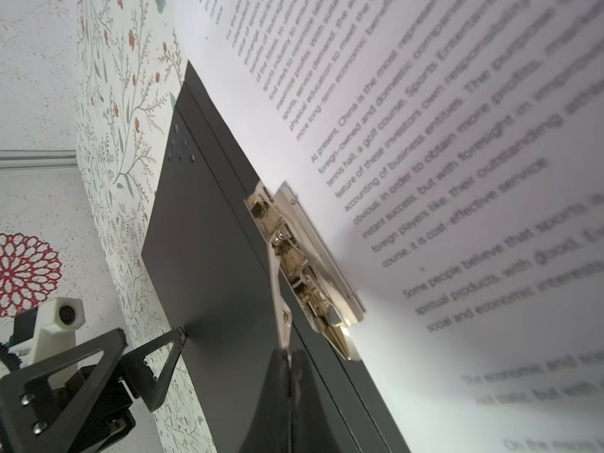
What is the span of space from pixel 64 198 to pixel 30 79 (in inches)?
10.91

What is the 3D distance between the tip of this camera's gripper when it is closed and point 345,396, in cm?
5.6

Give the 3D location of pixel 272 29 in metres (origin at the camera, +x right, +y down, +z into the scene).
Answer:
(-0.014, -0.084, 0.113)

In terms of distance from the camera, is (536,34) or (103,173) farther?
(103,173)

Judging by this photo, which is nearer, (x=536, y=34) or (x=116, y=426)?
(x=536, y=34)

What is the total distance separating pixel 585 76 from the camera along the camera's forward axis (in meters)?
0.059

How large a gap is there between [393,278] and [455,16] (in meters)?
0.078

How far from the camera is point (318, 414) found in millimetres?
65

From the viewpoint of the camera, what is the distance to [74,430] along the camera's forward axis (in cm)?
17.0

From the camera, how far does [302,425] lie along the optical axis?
0.202 ft

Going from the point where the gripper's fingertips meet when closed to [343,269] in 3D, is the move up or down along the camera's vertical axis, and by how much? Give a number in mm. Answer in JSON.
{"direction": "up", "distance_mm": 31}

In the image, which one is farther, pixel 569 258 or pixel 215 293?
pixel 215 293

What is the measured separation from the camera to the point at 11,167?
1.838 ft

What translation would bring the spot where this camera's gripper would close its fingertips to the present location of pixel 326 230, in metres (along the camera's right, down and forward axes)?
(0.016, -0.047, 0.019)

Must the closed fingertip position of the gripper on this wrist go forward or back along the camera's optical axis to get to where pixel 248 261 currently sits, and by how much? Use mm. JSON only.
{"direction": "forward", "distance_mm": 71}

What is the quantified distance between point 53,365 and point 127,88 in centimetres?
25.3

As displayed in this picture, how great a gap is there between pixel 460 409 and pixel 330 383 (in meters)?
0.064

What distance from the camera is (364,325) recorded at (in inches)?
4.39

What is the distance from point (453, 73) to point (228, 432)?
320 millimetres

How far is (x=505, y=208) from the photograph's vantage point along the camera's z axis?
73 mm

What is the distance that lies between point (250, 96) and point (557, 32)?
4.48 inches

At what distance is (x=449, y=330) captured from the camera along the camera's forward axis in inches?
3.53

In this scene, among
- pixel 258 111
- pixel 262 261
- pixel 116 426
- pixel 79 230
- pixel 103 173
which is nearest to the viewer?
pixel 258 111

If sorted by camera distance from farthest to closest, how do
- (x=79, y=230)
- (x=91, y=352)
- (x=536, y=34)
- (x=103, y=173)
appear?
(x=79, y=230) > (x=103, y=173) > (x=91, y=352) > (x=536, y=34)

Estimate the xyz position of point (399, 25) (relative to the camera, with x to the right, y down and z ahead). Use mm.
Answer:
(31, -60, 80)

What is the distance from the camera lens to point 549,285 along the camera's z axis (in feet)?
0.231

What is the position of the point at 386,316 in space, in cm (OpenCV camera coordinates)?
(3.4, 3.4, 10.4)
